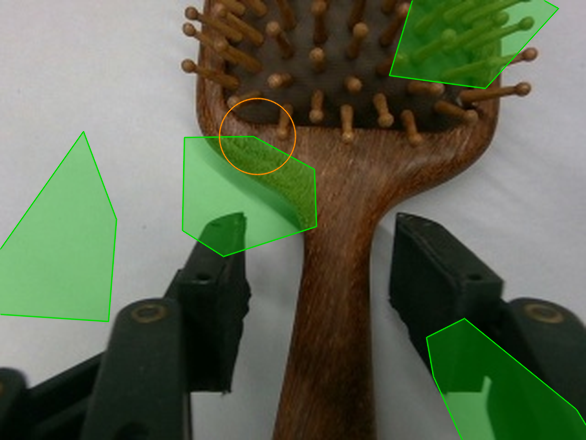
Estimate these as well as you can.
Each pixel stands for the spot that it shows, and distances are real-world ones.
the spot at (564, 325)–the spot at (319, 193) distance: 5 centimetres
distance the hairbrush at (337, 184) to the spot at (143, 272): 6 centimetres
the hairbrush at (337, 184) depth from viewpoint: 9 centimetres
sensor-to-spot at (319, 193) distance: 9 centimetres
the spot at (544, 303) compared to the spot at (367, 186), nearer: the spot at (544, 303)
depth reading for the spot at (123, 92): 13 centimetres
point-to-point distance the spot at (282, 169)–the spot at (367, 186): 2 centimetres
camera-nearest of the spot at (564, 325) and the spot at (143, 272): the spot at (564, 325)
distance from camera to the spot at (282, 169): 9 centimetres
